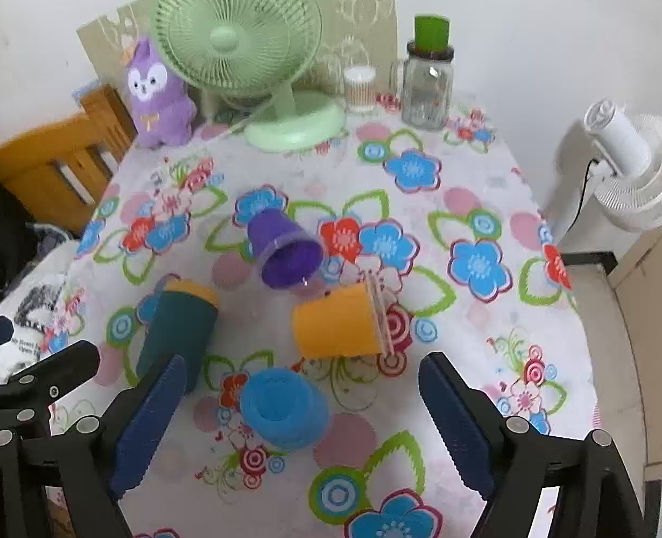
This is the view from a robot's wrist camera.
<question>Is the surface at (186,125) less than 30 cm from the camera?</question>
<answer>no</answer>
<question>What's the range from the camera to the counter @ (465,340)? No need to be exact.</question>
<answer>32 cm</answer>
<question>What's the length of the vector from the blue cup @ (284,407) to the counter @ (465,340)? No need to be exact.</question>
<answer>20 cm</answer>
<question>The surface at (121,241) or the blue cup @ (284,407): which one is farther away from the camera?</question>
<answer>the surface at (121,241)</answer>
<question>Would you say the surface at (291,481) lies more than 13 cm from where the camera is?</question>
<answer>yes</answer>
<question>How much larger is the depth of the surface at (138,289) than that of the surface at (359,423)? No need to be exact.</question>
<answer>10 cm</answer>
